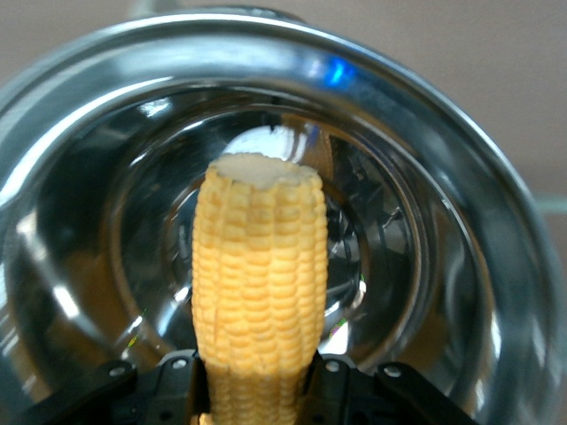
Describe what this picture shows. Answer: A black gripper holds a piece of yellow corn on the cob over a shiny round metal bowl or pot on a pale surface.
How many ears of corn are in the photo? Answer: Just one
What distance is pixel (115, 34) from the camera at? Answer: About 11.8 cm.
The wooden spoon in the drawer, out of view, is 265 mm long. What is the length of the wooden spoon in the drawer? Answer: The wooden spoon is 265 mm long.
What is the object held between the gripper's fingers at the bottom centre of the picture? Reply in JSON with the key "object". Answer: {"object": "corn cob"}
